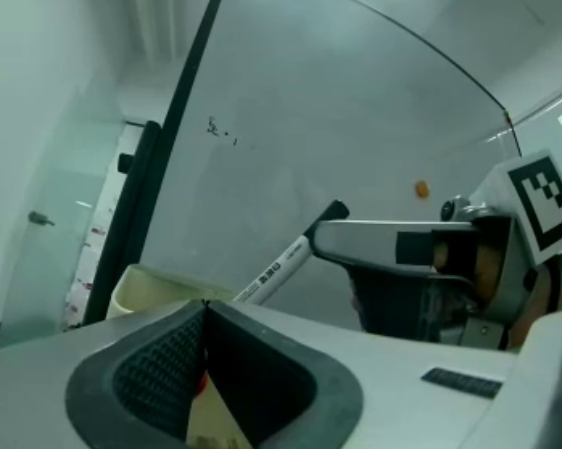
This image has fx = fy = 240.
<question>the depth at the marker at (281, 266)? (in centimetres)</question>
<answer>18.5cm</answer>
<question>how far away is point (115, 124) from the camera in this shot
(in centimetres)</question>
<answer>194.2cm</answer>
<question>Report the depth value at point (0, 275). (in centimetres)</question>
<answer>91.3cm</answer>
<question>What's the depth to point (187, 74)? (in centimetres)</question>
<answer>27.8cm</answer>
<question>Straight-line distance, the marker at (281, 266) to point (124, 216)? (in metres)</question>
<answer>0.170m</answer>
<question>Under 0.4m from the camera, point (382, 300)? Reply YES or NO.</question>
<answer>YES</answer>
